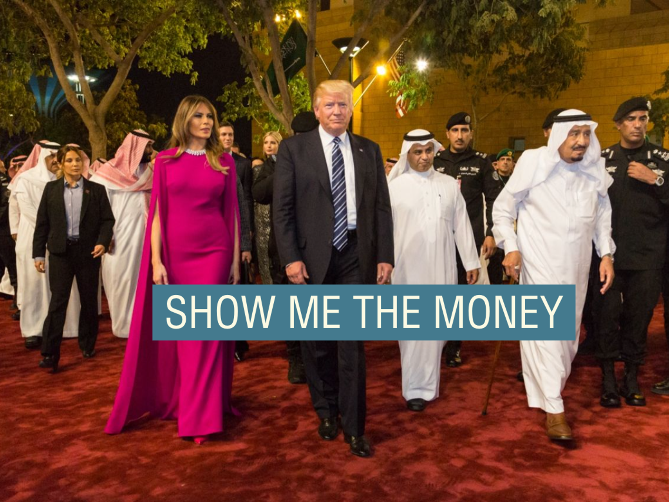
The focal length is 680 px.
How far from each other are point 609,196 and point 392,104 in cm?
1739

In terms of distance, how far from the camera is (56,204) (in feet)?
17.7

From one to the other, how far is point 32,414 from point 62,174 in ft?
7.86

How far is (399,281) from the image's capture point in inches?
181

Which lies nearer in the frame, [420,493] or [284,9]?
[420,493]

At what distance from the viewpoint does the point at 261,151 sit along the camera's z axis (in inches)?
1049

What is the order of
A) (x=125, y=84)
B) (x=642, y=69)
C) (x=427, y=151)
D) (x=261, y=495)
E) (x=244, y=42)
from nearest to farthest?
1. (x=261, y=495)
2. (x=427, y=151)
3. (x=244, y=42)
4. (x=642, y=69)
5. (x=125, y=84)

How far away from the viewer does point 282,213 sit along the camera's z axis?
3535 mm

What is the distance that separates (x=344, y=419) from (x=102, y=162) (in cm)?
489

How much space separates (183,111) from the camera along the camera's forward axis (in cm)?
384

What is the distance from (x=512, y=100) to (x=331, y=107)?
17.0m

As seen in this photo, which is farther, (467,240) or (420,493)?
(467,240)

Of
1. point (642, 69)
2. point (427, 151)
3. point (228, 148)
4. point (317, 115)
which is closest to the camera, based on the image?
point (317, 115)

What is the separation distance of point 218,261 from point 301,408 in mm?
1124

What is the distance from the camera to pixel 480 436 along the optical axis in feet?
12.6

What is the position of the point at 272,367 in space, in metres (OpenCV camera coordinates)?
(-0.49, 0.93, 5.45)

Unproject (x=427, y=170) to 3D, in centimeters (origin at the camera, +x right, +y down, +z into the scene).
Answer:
(63, -54, 460)

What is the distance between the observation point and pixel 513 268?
390 centimetres

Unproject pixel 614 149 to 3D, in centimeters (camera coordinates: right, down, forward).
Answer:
(184, -67, 446)

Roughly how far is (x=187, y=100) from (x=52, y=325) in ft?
7.70

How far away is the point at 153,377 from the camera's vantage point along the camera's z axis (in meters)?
4.15

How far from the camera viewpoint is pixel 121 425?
13.0ft

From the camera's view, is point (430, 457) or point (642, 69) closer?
point (430, 457)
